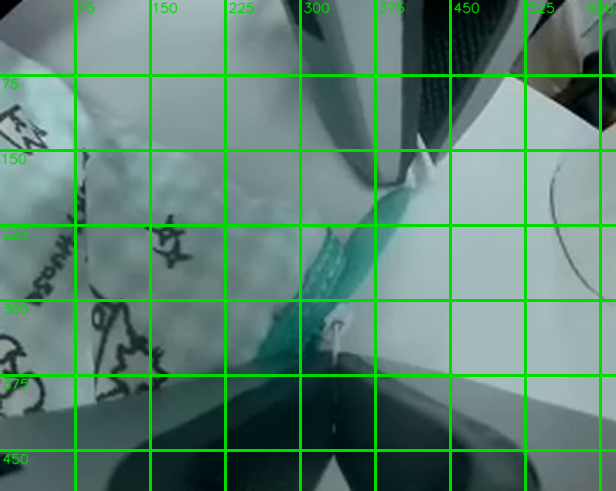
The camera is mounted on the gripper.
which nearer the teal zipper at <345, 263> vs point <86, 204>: point <86, 204>
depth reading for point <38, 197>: 8.1 centimeters
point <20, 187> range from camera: 7.7 centimeters
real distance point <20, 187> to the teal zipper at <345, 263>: 9.2 centimeters
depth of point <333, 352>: 12.6 centimeters
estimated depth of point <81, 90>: 12.1 centimeters
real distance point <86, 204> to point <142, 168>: 2.2 centimeters
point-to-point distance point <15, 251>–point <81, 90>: 7.8 centimeters
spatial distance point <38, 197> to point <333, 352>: 10.2 centimeters
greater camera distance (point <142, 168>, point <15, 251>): point <142, 168>
